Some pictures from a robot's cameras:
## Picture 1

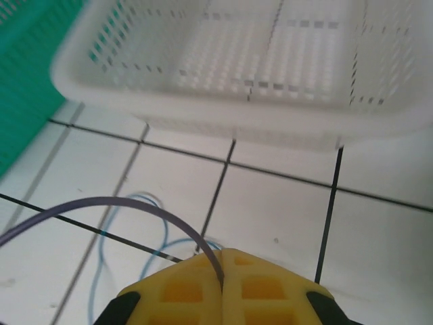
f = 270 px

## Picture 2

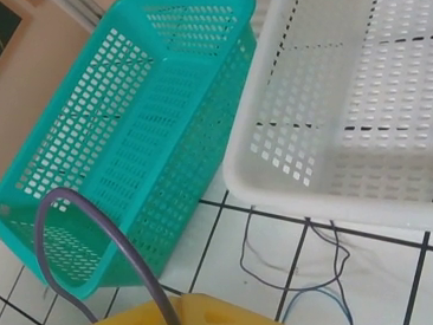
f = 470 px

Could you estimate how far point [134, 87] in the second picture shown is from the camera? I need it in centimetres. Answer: 66
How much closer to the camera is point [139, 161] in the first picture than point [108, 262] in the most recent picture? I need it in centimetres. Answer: 12
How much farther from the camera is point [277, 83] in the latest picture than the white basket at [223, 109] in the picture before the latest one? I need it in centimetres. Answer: 25
